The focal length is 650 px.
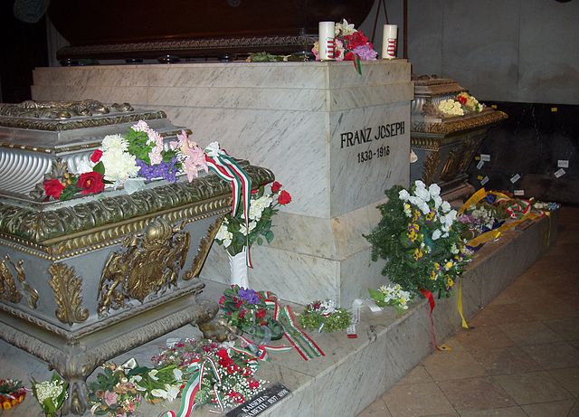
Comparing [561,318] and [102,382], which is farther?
[561,318]

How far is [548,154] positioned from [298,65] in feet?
16.6

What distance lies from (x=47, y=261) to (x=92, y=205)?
298mm

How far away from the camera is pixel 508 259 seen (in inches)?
212

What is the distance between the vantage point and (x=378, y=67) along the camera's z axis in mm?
4316

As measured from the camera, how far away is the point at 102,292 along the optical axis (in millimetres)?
2998

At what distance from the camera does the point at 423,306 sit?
13.6 feet

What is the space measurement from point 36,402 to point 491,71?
6.90 meters

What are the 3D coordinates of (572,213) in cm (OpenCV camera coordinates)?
(330, 6, 762)

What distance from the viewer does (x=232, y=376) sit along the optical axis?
10.4ft

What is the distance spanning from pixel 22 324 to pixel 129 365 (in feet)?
1.86

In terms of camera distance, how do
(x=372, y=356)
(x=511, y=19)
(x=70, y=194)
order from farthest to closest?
1. (x=511, y=19)
2. (x=372, y=356)
3. (x=70, y=194)

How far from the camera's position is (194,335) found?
3771 mm

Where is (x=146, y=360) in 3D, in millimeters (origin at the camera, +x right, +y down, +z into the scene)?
(-753, 799, 3434)

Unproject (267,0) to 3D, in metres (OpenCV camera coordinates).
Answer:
(-0.17, -1.62, 5.10)

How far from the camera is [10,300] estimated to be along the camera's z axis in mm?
3148

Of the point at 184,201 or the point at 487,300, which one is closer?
the point at 184,201

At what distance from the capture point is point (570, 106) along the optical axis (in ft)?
25.4

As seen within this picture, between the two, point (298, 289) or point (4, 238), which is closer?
point (4, 238)

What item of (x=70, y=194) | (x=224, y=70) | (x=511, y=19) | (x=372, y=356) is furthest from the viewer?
(x=511, y=19)

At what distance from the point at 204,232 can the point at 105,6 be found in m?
3.82

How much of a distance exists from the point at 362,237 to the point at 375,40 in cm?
566

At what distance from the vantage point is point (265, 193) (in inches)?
168
